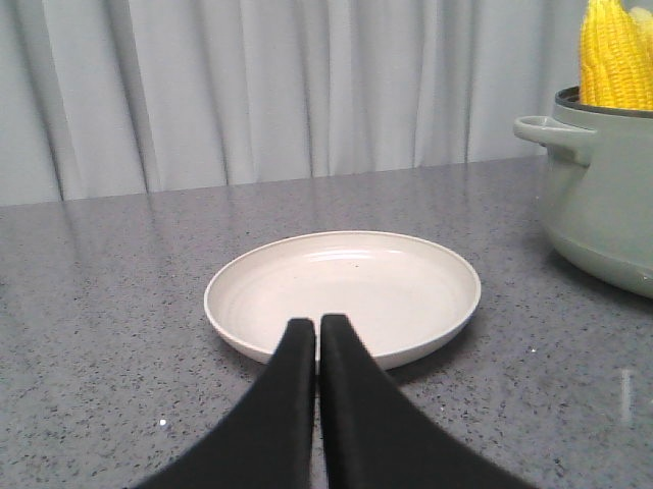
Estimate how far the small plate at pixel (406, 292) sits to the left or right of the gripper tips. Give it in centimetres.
right 7.4
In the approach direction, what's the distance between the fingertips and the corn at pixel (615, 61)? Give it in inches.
11.5
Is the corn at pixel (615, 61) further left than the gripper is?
No
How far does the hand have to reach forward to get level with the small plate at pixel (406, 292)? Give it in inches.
9.5
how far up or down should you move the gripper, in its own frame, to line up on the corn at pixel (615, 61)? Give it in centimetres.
up 4.6
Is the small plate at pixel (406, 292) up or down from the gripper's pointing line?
down
